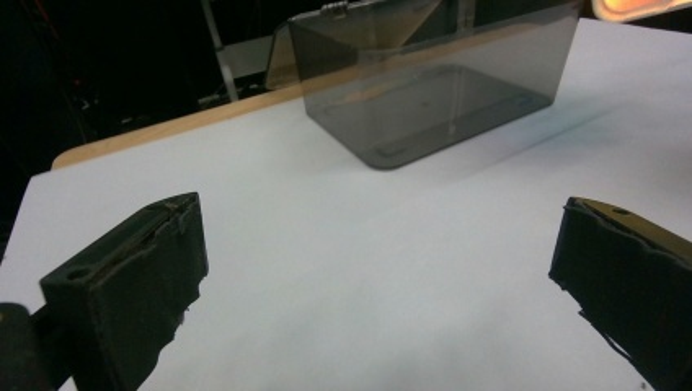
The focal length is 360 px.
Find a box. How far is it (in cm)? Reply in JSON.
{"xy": [423, 70], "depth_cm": 25.8}
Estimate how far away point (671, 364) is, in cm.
6.2
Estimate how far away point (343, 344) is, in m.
0.183
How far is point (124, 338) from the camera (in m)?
0.062
